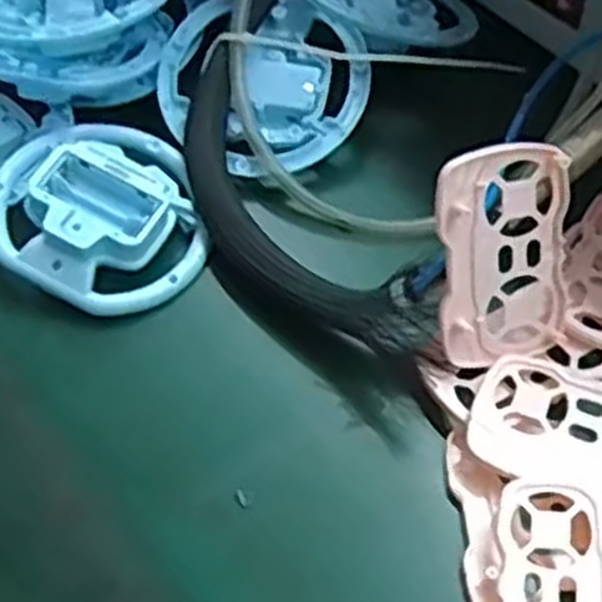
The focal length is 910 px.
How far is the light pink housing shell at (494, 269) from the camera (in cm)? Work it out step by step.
Edges: (487, 146), (487, 367)
True span ≈ 8.9 cm
Span in pixels = 367 − 146 = 221 px
Distance from the camera = focal length × true span / span in pixels = 910 × 8.9 / 221 = 36.6 cm
